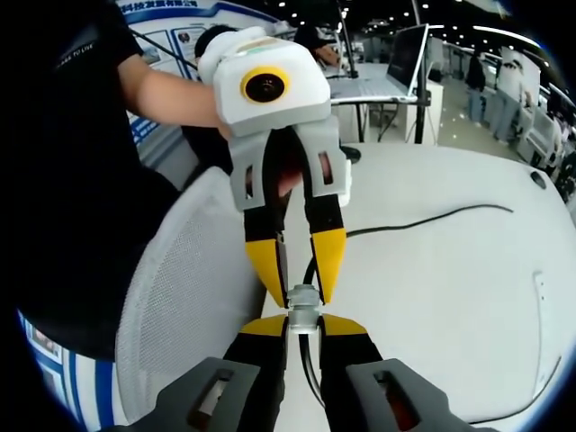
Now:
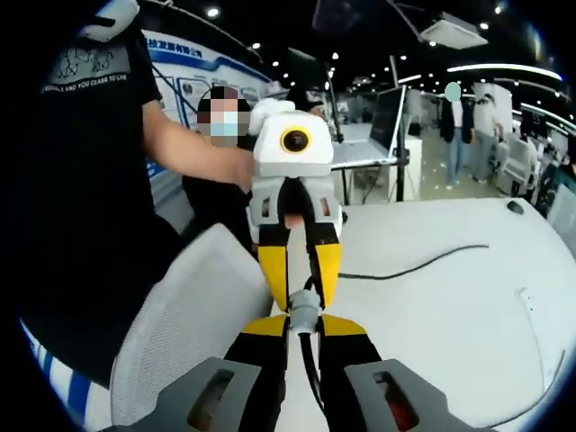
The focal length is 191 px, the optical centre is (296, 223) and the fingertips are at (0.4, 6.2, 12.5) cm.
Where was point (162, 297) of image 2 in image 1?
[156, 258]
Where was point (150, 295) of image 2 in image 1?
[143, 258]
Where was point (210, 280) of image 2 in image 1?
[206, 230]
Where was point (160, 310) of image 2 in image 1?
[155, 273]
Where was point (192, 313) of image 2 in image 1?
[189, 271]
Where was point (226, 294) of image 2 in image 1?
[225, 245]
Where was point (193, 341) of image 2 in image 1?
[192, 304]
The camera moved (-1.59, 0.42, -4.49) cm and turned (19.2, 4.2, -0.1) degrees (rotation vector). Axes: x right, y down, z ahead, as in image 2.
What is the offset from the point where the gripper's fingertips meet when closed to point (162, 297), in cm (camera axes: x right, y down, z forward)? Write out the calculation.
Match in image 1: (156, 258)
Lens distortion: large, but it mostly cancels out here
With the camera's turn undone = (156, 258) rotated by (-19.2, -4.2, 0.1) degrees = (111, 336)
Disparity in x = 111 − 162 = -51 px
Pixels from centre = 111 − 296 = -185 px
Depth = (focal length × move right − pixels from centre × move ahead) / disparity = (191 × (-1.59) − (-185) × (-4.49)) / (-51) = (-303.69 − 830.65) / (-51) = -1134.34 / (-51) = 22.2 cm
Right of the camera ≈ -20.5 cm
Down from the camera ≈ 11.3 cm
Offset = (right, down, depth) − fingertips = (-20.5, 11.3, 22.2) − (0.4, 6.2, 12.5) = (-20.9, 5.1, 9.7) cm
If I closed now, would that point be between the fingertips? no
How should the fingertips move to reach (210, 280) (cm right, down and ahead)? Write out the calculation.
Match in image 1: (206, 230)
Lens distortion: too large to triangulate
Estimated depth ≈ 30.5 cm
Right of the camera ≈ -15.5 cm
Down from the camera ≈ 10.2 cm
Offset = (right, down, depth) − fingertips = (-15.5, 10.2, 30.5) − (0.4, 6.2, 12.5) = (-15.9, 4.0, 18.0) cm
If I closed now, would that point be between the fingertips? no
